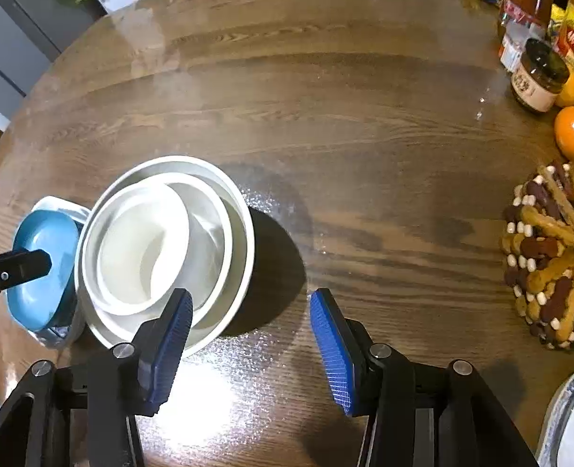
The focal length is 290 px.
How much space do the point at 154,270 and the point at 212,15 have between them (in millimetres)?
395

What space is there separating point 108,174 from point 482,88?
0.423 m

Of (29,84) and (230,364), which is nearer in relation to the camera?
(230,364)

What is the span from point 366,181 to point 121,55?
0.441 m

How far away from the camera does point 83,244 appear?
0.180 metres

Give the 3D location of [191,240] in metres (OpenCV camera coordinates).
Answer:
(-0.052, 0.004, 0.153)

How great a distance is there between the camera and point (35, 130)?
0.348 metres

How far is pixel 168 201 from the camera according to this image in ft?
0.537

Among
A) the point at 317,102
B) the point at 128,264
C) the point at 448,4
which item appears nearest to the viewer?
the point at 128,264

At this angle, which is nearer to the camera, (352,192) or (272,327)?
(272,327)

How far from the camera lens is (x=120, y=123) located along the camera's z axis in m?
0.296

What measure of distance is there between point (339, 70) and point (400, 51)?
3.26 inches

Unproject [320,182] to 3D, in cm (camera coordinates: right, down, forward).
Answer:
(2.7, -4.1, 23.0)

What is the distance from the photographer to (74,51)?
43.1cm

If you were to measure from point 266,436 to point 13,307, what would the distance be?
0.290m

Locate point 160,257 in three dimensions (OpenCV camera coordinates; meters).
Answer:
(-0.088, 0.018, 0.192)

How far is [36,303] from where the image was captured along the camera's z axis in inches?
8.71

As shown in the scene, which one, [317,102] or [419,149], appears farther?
[317,102]

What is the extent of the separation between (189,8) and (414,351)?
1.862 ft

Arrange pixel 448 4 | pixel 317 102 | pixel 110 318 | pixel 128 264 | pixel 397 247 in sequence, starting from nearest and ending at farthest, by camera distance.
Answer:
pixel 110 318, pixel 128 264, pixel 397 247, pixel 317 102, pixel 448 4

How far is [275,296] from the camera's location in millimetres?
206

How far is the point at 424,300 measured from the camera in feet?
0.621

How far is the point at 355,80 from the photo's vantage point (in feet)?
0.853
